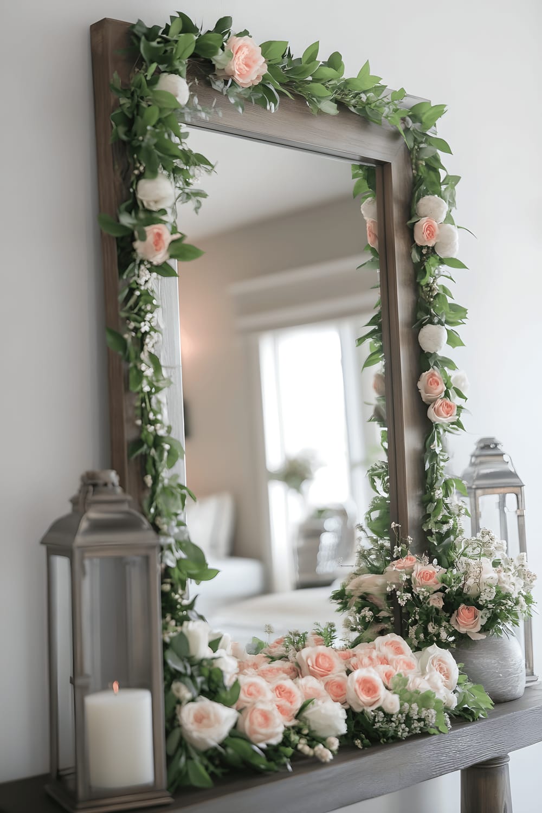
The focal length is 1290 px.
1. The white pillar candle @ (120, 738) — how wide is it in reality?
~6.8 cm
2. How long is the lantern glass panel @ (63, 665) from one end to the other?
~25.4 cm
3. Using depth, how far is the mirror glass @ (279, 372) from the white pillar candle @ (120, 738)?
~56.0 cm
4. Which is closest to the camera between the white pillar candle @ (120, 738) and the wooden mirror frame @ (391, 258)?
the white pillar candle
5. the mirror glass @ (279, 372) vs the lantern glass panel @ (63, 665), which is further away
the mirror glass
